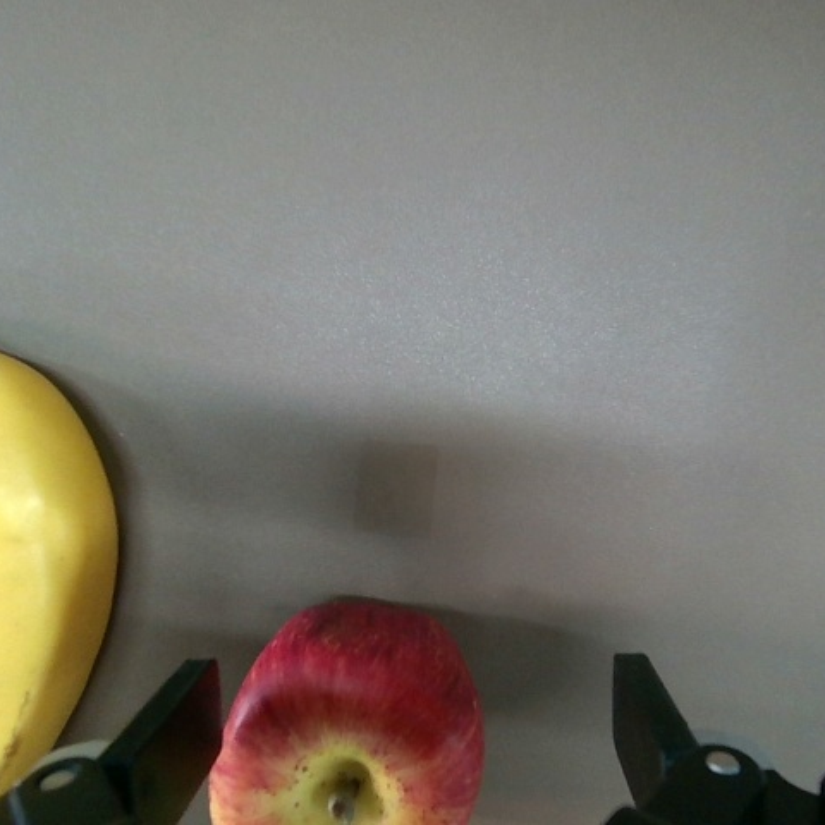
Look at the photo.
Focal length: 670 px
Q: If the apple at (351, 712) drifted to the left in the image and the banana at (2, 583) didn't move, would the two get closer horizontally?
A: Yes
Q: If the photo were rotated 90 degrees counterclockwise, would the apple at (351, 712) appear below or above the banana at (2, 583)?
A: Above
